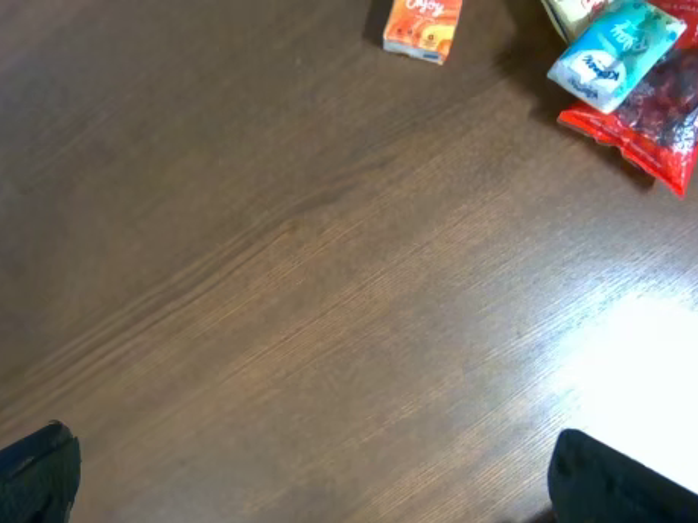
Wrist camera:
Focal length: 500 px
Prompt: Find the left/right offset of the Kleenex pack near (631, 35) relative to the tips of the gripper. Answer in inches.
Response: 8.9 inches to the right.

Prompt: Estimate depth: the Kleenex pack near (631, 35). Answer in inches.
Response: Approx. 13.7 inches.

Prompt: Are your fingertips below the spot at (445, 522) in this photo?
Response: No.

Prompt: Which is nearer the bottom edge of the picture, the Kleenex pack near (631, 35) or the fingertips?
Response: The fingertips.

